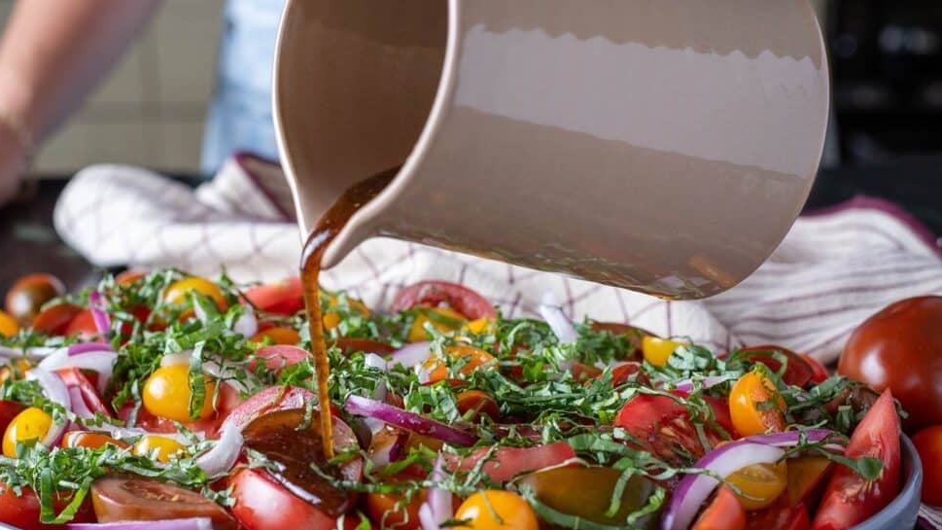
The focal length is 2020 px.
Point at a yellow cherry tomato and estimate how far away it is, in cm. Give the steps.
Location: (498, 518)
Edges: (457, 513), (537, 524)
Apparent size = sqrt((537 - 457)^2 + (524 - 513)^2) = 81 px
Physical size ≈ 2.7 cm
Depth = focal length * physical size / apparent size = 2020 * 2.7 / 81 = 67.3 cm
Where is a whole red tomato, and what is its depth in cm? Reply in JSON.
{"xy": [933, 363], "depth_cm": 84.5}
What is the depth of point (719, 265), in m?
0.719
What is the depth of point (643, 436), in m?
0.729
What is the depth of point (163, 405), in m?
0.790
